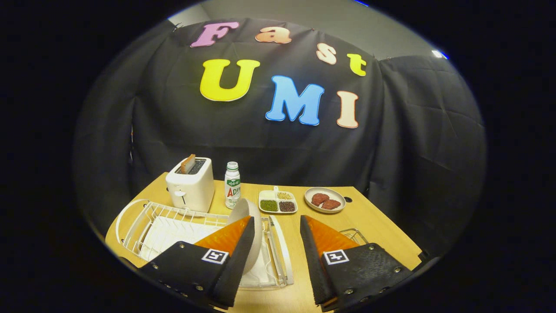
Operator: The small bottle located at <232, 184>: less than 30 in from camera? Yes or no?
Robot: yes
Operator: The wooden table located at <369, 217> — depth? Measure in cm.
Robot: Close to 49 cm.
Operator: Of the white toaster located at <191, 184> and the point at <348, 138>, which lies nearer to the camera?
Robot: The white toaster located at <191, 184>.
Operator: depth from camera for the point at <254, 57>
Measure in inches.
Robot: The depth is 23 in.
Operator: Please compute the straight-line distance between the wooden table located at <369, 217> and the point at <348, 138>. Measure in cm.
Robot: Roughly 59 cm in a straight line.
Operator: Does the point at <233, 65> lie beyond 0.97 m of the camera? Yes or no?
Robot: no
